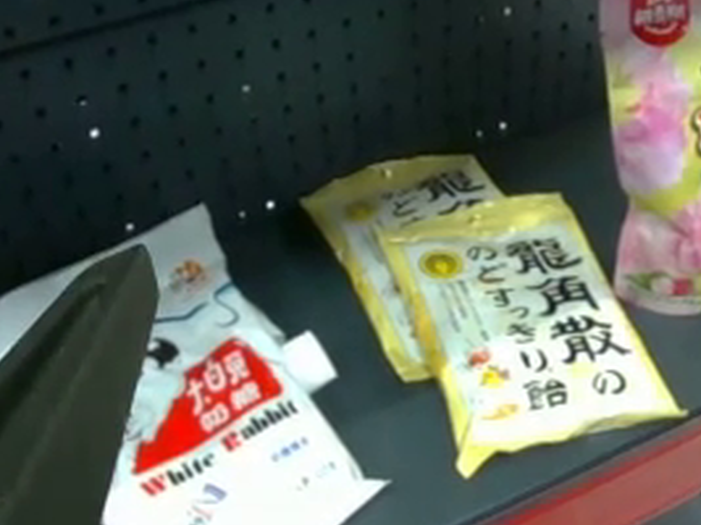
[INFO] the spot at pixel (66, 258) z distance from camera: 59 centimeters
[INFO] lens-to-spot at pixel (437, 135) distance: 65 centimeters
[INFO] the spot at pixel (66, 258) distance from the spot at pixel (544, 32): 37 centimeters
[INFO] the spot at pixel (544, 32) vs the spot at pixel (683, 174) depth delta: 17 centimeters
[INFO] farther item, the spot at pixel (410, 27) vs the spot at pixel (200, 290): the spot at pixel (410, 27)
